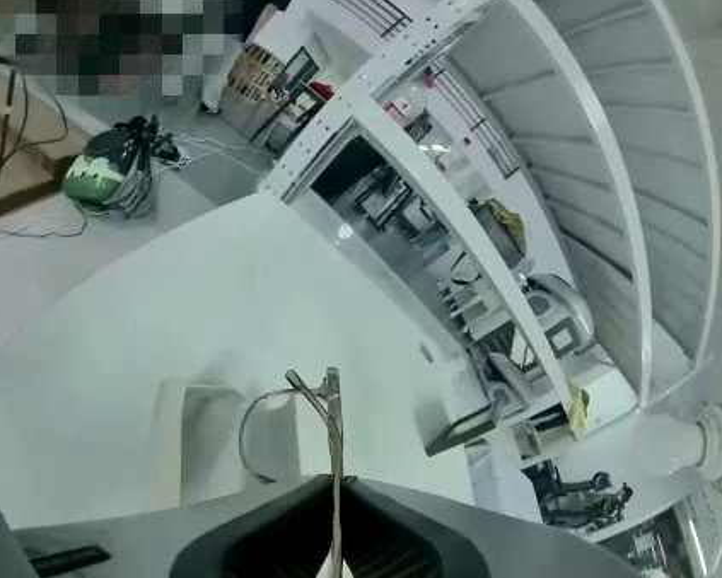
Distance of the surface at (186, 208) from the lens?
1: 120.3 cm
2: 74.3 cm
1: 120.3 cm

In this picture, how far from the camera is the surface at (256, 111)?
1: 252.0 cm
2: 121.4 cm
1: 252.0 cm

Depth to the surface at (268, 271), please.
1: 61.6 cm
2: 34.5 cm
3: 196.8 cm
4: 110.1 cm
2: 34.5 cm

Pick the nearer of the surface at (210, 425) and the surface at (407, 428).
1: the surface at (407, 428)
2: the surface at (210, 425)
2: the surface at (210, 425)

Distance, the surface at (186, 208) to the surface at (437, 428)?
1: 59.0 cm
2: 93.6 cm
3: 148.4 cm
3: 148.4 cm

